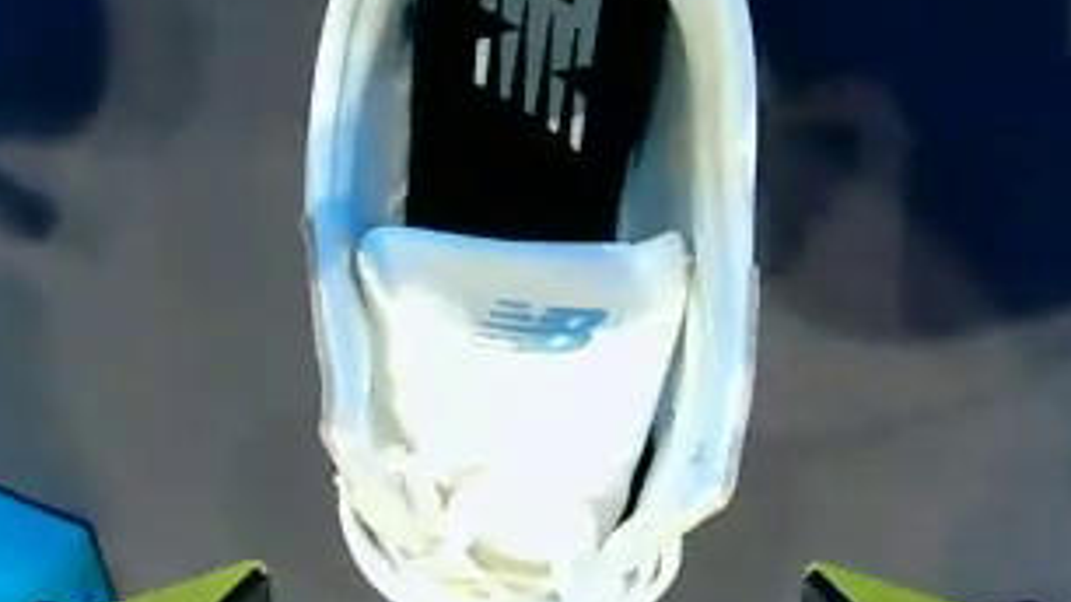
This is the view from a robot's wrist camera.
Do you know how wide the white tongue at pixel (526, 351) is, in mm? Approximately 58 mm.
